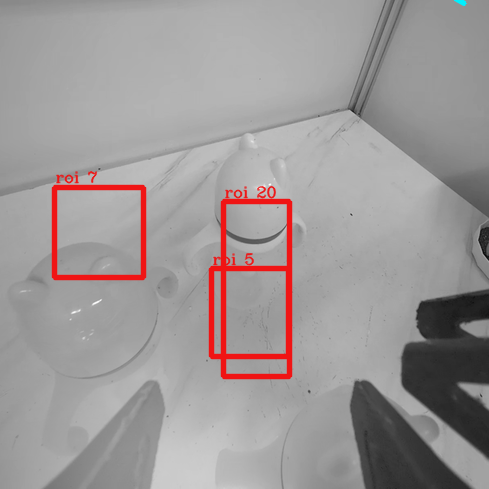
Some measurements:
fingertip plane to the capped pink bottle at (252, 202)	13.4 cm
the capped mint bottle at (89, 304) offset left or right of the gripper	left: 8.6 cm
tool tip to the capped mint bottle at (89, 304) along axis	4.7 cm
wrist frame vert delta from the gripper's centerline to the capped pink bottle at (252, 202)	up: 1.9 cm
